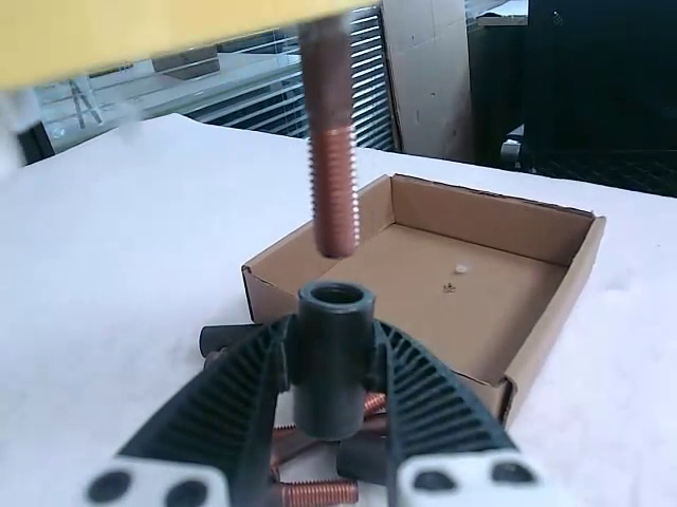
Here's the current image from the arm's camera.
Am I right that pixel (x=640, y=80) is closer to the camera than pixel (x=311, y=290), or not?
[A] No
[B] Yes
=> [A] No
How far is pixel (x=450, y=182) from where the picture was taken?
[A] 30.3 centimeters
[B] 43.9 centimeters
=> [B] 43.9 centimeters
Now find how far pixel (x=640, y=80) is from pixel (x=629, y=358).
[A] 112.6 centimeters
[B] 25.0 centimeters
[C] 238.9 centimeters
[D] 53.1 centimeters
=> [D] 53.1 centimeters
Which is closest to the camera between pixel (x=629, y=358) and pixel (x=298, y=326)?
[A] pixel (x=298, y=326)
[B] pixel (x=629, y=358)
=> [A] pixel (x=298, y=326)
